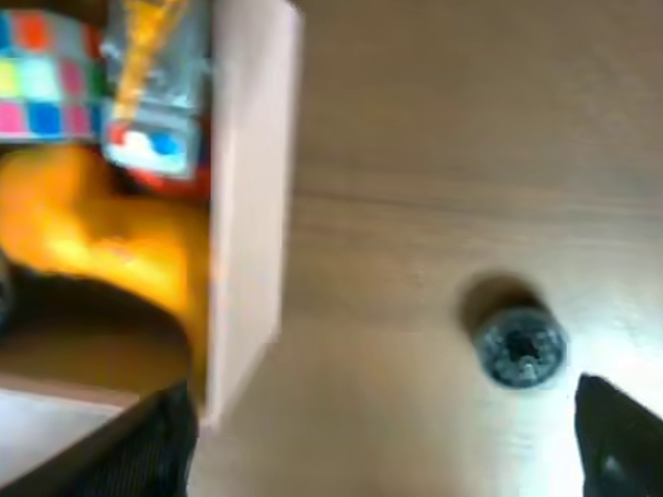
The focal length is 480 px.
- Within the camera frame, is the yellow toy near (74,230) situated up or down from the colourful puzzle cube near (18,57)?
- down
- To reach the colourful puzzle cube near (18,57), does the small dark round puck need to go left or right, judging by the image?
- left
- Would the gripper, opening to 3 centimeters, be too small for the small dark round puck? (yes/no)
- yes
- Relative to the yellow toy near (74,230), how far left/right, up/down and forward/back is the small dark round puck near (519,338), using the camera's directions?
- right 22.9 centimeters; down 6.1 centimeters; forward 3.6 centimeters
